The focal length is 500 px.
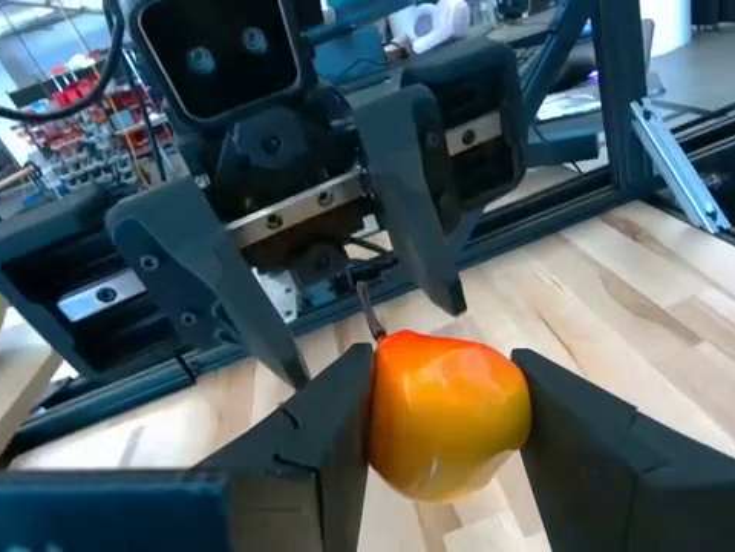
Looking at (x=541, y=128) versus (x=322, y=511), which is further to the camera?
(x=541, y=128)

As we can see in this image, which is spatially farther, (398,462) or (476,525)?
(476,525)

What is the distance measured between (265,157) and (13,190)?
460.3 centimetres

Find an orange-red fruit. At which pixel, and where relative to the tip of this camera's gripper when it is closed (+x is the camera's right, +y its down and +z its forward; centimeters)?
[449,413], offset (-0.3, 0.3, -2.5)

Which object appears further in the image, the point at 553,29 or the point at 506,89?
the point at 553,29

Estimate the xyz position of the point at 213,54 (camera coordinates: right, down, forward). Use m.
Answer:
(-0.049, -0.070, 0.161)

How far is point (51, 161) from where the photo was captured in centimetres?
398.0

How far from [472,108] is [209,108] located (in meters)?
0.093

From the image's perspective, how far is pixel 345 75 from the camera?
0.986 metres

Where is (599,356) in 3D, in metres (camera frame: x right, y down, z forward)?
(0.175, 0.061, 0.362)

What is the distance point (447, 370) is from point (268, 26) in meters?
0.131

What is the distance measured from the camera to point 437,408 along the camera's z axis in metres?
0.084

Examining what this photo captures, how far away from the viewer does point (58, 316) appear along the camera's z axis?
6.39 inches

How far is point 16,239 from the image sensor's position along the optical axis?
5.91 inches

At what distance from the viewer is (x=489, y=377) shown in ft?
0.285

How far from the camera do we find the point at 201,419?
47.4cm

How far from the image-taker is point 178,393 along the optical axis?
52.7cm

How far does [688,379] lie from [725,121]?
16.22 inches
